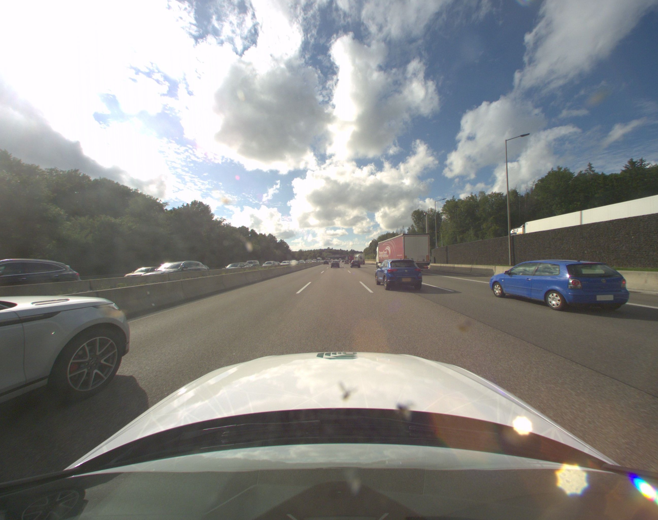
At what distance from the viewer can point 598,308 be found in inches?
231

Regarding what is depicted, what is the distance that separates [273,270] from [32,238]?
91.6ft

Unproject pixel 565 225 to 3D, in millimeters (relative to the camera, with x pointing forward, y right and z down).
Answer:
(21524, 20324, -2812)

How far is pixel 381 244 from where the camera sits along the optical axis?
35.3 meters

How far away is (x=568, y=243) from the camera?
58.0 ft

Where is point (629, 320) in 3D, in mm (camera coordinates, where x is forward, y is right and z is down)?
(5764, 6930, 1426)

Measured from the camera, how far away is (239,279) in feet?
52.1

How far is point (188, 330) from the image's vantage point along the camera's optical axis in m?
5.52

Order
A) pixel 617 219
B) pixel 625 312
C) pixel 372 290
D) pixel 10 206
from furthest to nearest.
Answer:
pixel 10 206, pixel 617 219, pixel 372 290, pixel 625 312

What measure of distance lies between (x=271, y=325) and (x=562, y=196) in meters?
86.6

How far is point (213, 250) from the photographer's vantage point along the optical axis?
67.6 meters

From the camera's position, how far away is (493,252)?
86.1 feet

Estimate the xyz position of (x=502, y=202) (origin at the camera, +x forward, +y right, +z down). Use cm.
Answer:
(7457, 5113, -1673)

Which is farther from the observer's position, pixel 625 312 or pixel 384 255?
pixel 384 255

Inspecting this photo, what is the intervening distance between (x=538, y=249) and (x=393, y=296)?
17.9 meters

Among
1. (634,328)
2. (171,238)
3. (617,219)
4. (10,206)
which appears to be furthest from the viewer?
(171,238)

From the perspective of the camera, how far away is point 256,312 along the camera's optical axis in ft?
24.2

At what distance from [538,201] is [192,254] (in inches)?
3853

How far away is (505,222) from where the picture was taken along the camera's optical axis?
76.7 m

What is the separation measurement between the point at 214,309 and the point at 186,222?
59.8 meters

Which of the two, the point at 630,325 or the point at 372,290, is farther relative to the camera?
the point at 372,290

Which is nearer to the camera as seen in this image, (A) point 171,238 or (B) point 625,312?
(B) point 625,312

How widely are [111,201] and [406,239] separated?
79.0 meters
